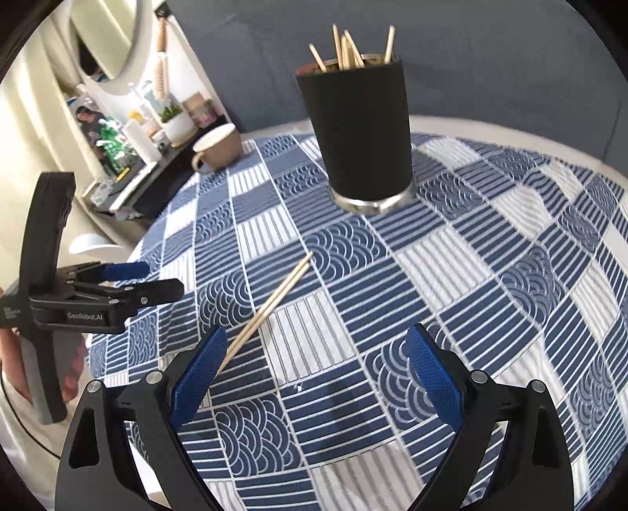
Taking depth into account, the surface at (274, 269) and the surface at (373, 257) are 0.108 meters apart.
Of the surface at (516, 295) and the surface at (495, 254), the lower depth value goes to the surface at (516, 295).
Measured from the camera, the farther of the surface at (355, 302) and the surface at (274, 269) is the surface at (274, 269).
